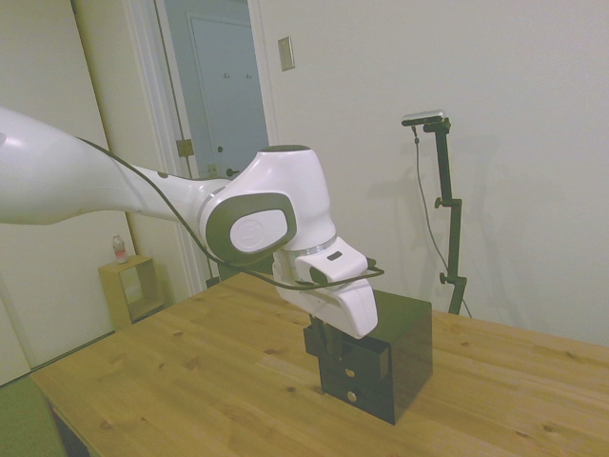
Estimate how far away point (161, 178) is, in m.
0.497
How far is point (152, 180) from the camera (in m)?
0.488
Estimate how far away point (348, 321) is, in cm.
48.9
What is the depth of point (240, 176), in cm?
46.3
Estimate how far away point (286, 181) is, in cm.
45.6
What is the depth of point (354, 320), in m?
0.472
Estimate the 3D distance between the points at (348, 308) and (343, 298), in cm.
1.5
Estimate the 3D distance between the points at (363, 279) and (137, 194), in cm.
31.0
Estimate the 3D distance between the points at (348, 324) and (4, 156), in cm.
40.3
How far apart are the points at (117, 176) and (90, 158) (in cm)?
6.1
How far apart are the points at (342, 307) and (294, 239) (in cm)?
10.8
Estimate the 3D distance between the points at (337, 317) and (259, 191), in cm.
20.1
